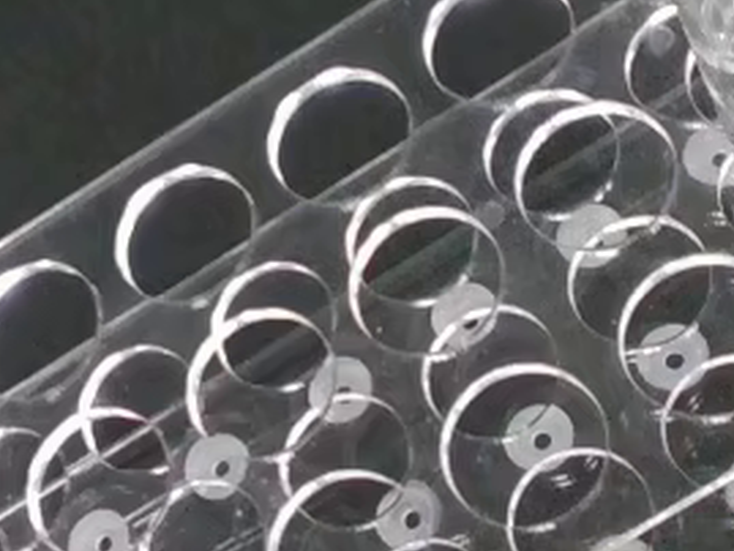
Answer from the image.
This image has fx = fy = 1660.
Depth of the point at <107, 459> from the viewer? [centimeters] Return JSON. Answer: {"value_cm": 28.0}
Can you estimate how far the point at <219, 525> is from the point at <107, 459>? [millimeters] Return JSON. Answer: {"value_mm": 24}
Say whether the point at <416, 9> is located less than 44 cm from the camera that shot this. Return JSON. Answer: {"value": true}
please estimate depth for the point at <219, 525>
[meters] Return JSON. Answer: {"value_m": 0.271}
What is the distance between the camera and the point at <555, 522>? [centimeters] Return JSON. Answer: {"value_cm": 25.7}
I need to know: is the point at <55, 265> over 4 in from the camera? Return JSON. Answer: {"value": true}
